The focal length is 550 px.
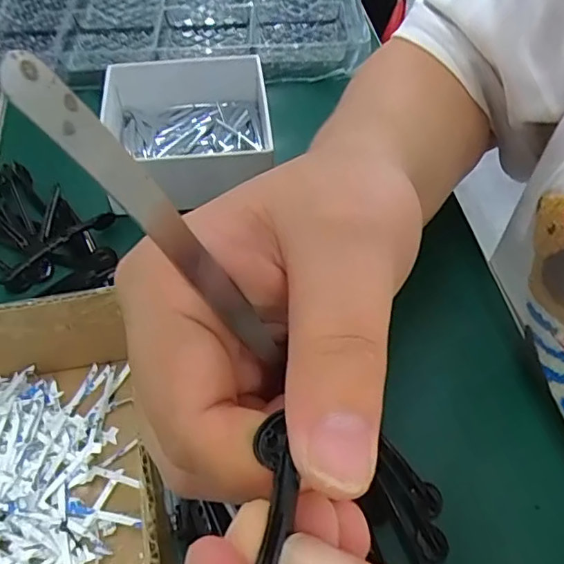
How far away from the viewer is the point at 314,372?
0.338 feet

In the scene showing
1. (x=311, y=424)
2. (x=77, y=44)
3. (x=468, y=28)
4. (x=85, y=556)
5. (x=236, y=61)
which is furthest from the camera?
(x=77, y=44)

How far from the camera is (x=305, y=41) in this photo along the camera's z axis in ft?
1.38

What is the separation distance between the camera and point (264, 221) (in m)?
0.13

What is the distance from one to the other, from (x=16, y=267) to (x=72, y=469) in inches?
5.02

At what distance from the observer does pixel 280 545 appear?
0.314 feet

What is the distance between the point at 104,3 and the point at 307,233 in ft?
1.42

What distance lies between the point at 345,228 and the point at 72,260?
252 millimetres

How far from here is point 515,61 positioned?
256 millimetres

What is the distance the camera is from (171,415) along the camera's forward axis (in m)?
0.11

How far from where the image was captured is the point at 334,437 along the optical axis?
0.10 m

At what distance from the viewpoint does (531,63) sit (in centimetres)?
25.2

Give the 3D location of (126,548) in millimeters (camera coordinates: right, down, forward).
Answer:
(-66, 113, 235)

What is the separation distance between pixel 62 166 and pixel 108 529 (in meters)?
0.35

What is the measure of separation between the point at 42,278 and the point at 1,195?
0.232ft

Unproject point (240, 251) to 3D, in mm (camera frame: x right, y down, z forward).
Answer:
(-10, -7, 129)

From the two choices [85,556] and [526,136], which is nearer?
[85,556]

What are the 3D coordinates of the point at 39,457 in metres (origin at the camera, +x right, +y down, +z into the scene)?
(-0.108, 0.078, 0.247)

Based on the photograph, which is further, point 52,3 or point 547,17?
point 52,3

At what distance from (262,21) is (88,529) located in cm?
37.0

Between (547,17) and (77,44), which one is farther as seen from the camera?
(77,44)

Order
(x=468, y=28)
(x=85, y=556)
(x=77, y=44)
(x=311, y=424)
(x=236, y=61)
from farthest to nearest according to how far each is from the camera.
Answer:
1. (x=77, y=44)
2. (x=236, y=61)
3. (x=468, y=28)
4. (x=85, y=556)
5. (x=311, y=424)

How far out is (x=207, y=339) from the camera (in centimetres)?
12.0
